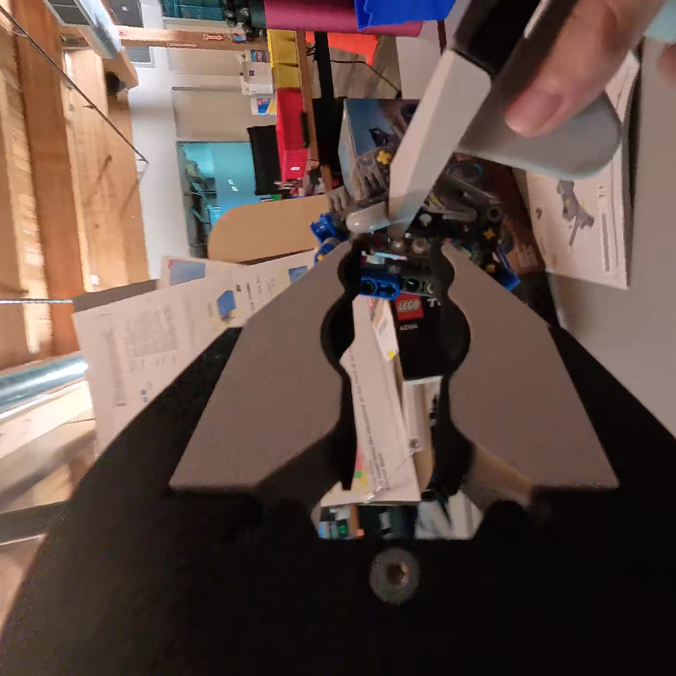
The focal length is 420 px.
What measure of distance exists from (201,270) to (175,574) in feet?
1.57

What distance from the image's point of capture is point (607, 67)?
0.291 feet

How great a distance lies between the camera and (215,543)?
63 millimetres

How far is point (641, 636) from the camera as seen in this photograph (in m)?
0.04

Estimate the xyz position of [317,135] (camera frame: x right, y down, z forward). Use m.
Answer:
(-0.073, -0.871, 1.703)

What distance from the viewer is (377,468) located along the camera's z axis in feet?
1.53

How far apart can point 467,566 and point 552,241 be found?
31.7cm

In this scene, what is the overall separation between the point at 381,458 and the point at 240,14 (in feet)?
7.47

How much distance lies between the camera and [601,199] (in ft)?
0.79

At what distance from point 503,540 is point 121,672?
0.147 ft

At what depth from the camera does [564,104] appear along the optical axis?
0.10 metres

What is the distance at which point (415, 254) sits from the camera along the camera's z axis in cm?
14.2

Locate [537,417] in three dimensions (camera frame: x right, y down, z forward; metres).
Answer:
(0.036, 0.014, 0.072)

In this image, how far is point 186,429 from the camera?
0.08 meters

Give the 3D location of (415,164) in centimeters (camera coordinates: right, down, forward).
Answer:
(2.5, -5.5, 12.2)

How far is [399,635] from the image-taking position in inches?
1.92
